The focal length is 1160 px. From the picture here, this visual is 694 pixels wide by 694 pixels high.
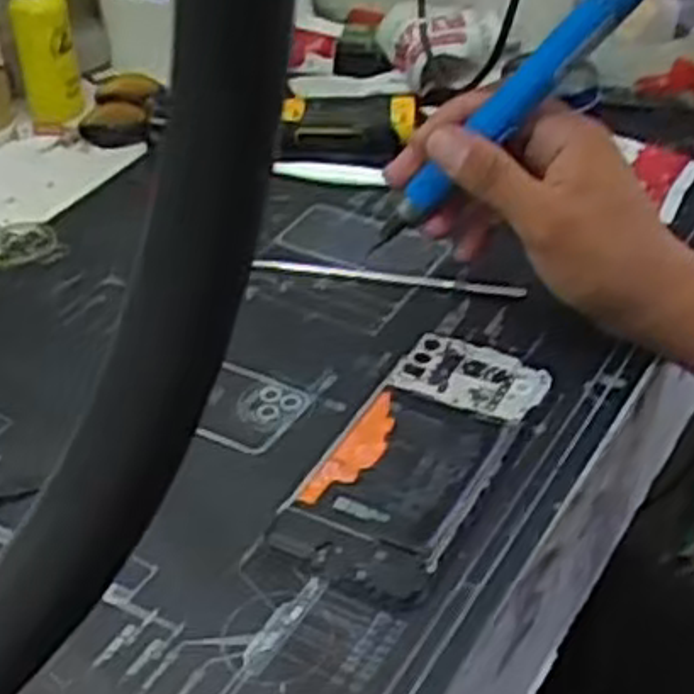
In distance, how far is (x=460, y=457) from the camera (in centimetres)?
50.2

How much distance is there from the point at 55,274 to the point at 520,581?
0.303 m

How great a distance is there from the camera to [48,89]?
0.735 meters

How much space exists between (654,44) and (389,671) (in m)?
0.492

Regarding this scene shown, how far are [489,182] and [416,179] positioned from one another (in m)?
0.049

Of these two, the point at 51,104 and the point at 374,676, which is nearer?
the point at 374,676

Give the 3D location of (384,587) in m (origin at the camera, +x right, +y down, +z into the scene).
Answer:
(0.015, 0.093, 0.447)

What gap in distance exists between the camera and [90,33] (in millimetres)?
790

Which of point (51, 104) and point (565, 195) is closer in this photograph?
point (565, 195)

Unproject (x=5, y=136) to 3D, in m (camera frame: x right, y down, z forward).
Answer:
(-0.215, -0.132, 0.740)

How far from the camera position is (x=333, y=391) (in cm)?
54.7

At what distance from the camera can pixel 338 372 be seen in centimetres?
55.5

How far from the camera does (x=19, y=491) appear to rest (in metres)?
0.495

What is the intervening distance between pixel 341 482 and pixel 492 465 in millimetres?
66

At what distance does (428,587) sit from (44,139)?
16.87 inches

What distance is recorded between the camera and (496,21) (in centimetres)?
77.8

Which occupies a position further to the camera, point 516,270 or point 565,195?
point 516,270

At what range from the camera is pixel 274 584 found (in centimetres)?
45.3

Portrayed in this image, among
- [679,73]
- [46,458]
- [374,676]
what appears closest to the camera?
[374,676]

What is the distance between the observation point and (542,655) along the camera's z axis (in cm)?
53.8

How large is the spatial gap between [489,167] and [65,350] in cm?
22.7

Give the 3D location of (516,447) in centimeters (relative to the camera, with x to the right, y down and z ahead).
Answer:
(7.5, 4.4, 51.0)

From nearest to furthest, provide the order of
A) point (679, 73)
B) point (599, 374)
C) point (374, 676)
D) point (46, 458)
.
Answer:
1. point (374, 676)
2. point (46, 458)
3. point (599, 374)
4. point (679, 73)
